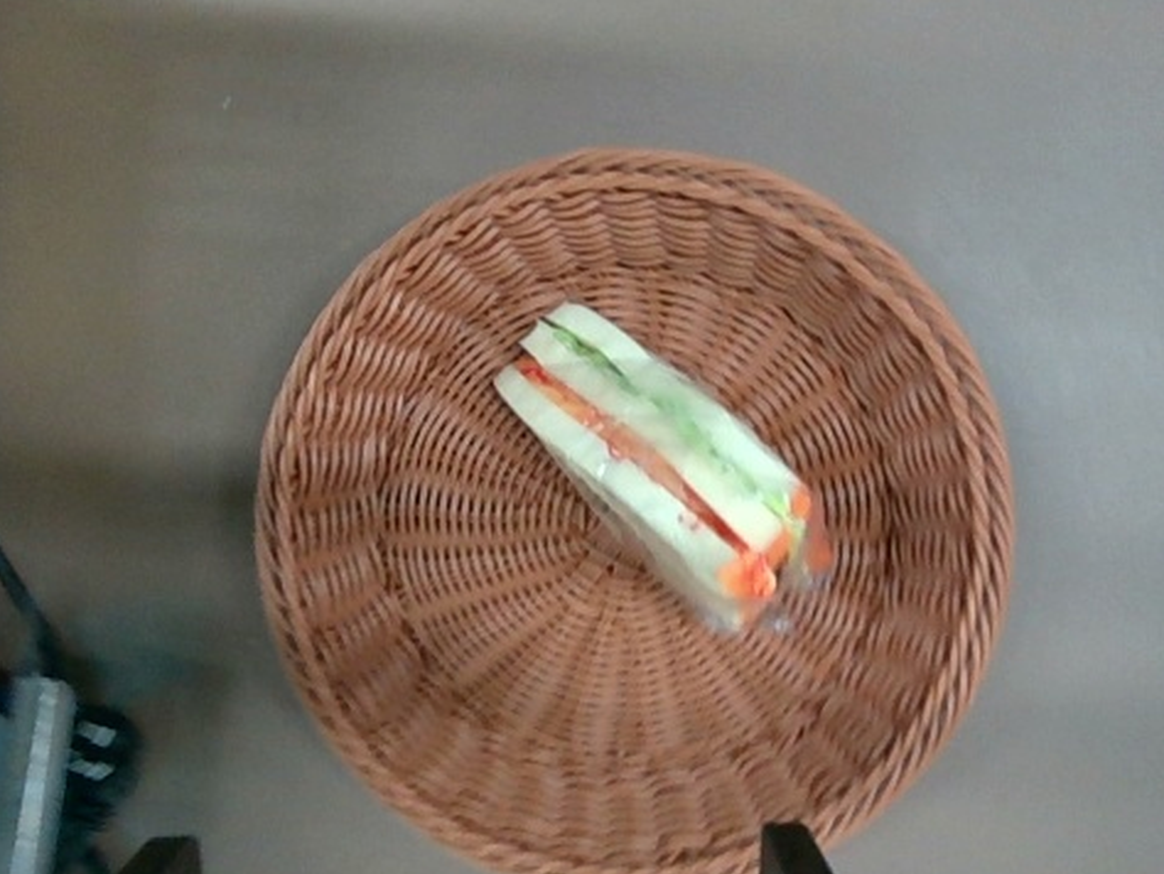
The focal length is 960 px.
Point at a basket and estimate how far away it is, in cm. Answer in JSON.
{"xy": [396, 651], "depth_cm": 41.8}
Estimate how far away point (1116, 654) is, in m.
0.422
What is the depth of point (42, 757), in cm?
37.0
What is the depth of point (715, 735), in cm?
42.2
